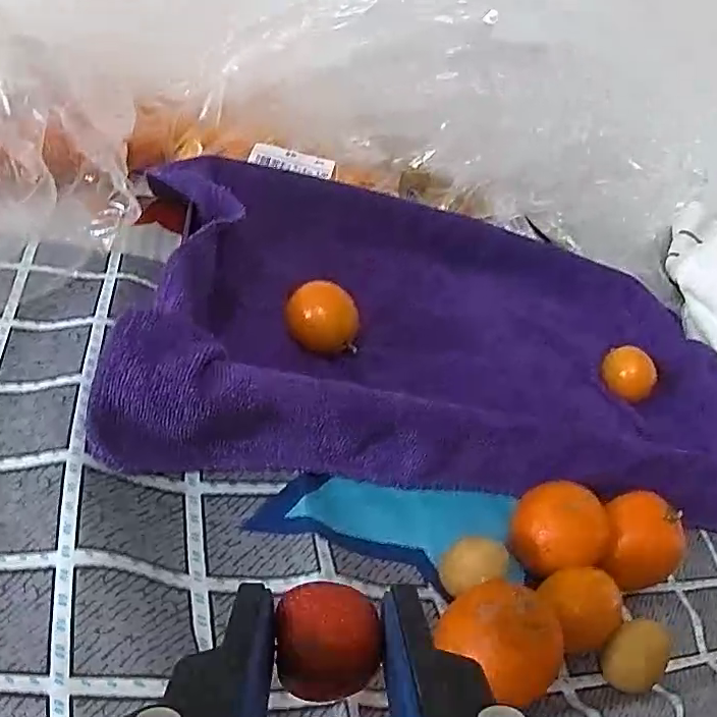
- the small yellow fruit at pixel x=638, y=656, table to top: 19 millimetres
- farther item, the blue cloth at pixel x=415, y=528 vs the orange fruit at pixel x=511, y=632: The blue cloth
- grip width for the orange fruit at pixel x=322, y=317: 32 millimetres
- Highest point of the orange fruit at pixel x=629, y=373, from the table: 34 millimetres
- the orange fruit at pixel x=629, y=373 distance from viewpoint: 328 millimetres
